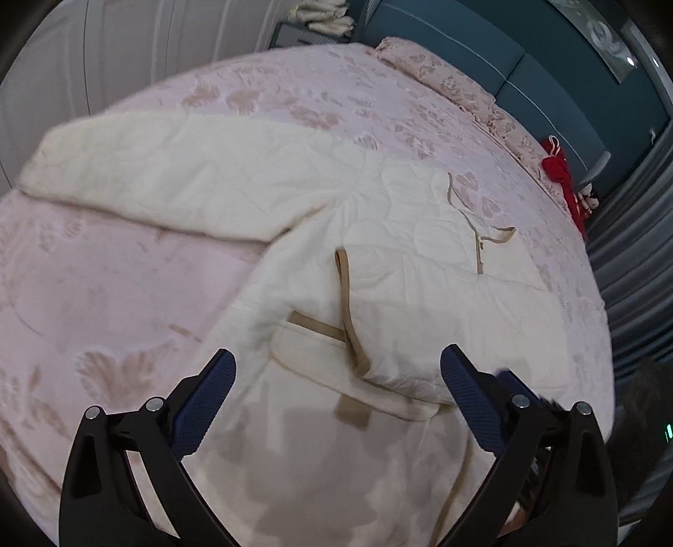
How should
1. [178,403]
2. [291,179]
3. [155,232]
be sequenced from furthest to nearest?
[291,179] → [155,232] → [178,403]

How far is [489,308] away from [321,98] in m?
0.493

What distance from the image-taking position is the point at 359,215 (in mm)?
276

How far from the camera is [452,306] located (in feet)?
0.897

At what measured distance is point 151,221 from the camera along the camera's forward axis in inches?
7.79

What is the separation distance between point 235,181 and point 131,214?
0.114 metres

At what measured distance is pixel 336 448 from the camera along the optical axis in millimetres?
154

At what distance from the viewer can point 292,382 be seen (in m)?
0.170

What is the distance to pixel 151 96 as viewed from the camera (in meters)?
0.276

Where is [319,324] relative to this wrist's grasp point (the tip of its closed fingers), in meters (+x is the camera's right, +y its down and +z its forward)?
(-0.013, 0.006, 0.074)

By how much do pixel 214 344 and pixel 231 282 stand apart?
63mm

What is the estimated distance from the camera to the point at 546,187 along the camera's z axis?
1.025 metres

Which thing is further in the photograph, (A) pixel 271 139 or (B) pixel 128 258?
(A) pixel 271 139

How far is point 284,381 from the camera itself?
169mm

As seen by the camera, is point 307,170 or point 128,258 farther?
point 307,170

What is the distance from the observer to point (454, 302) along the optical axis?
0.279m

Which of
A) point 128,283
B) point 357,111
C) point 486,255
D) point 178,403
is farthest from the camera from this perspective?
point 357,111

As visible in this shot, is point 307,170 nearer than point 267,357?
No

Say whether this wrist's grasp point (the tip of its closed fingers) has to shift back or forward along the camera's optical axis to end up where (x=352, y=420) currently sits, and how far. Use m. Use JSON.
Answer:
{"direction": "forward", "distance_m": 0.037}

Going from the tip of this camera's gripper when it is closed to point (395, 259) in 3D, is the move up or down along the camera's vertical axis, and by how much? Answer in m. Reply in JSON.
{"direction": "up", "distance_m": 0.050}

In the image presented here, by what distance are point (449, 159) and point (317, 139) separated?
38.6cm

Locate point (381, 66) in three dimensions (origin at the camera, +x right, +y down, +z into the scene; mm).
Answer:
(196, -903, 854)

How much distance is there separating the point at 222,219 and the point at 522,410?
247 mm

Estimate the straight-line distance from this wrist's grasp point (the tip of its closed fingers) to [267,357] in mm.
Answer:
72

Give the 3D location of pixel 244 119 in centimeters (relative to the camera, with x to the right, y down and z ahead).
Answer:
(-11.8, -19.8, 27.7)

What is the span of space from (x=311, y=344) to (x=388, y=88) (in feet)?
2.703

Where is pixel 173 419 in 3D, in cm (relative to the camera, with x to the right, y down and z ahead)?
(-5.2, 4.6, 6.1)
